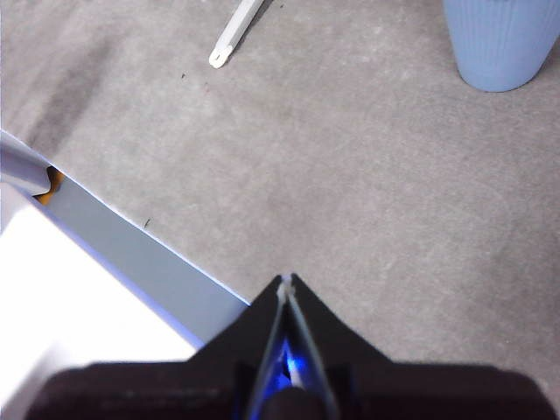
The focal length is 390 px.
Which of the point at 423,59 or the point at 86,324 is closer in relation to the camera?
the point at 423,59

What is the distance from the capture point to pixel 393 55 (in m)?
0.326

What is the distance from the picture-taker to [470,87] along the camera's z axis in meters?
0.292

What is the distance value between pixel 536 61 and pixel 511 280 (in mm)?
140

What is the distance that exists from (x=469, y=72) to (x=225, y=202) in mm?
214

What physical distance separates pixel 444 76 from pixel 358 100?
6.7 cm

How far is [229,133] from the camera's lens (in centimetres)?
36.7

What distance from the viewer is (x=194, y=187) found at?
0.364 m

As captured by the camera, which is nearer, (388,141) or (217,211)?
(388,141)

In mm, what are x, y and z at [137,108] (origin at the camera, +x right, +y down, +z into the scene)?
(-160, -108, 426)

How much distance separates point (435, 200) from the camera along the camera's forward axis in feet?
0.913

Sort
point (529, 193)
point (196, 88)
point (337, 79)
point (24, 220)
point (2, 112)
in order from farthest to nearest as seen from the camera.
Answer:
point (2, 112)
point (24, 220)
point (196, 88)
point (337, 79)
point (529, 193)

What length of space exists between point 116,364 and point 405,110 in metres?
0.298

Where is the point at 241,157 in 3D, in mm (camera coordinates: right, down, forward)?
(-41, -47, 355)

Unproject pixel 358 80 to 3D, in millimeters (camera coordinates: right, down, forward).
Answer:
(60, -108, 331)

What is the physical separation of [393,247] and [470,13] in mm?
150

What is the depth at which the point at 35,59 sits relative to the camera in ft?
1.756

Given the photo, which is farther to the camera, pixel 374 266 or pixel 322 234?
pixel 322 234

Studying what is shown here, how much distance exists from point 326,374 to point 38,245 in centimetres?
45.1

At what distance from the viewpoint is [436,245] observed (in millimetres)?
270

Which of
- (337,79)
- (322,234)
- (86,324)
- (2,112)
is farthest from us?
(2,112)

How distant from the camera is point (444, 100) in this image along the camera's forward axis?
29.7cm

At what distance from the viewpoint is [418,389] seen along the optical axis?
0.044 meters
